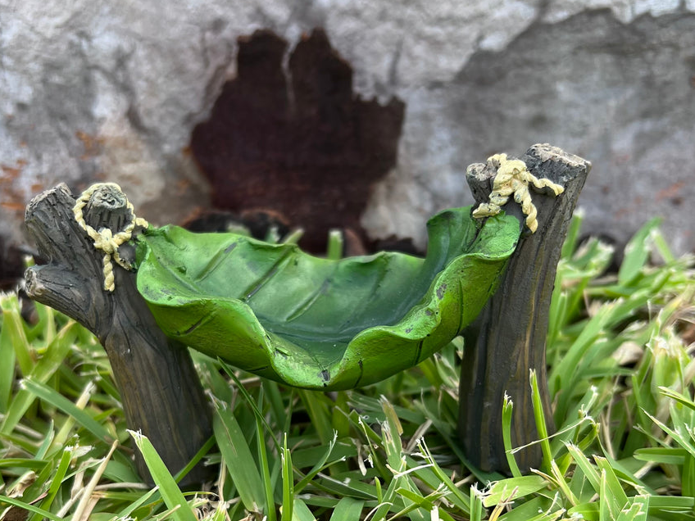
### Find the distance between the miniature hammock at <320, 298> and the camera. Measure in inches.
Depth: 7.8 in.

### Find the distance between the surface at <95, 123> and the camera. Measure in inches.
Depth: 10.0 in.

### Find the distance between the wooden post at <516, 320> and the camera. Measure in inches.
Depth: 7.4 in.

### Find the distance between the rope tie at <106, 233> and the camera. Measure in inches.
Depth: 7.0 in.

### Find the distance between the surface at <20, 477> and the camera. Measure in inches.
Depth: 8.0 in.

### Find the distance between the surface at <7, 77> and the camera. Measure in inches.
Depth: 9.5 in.

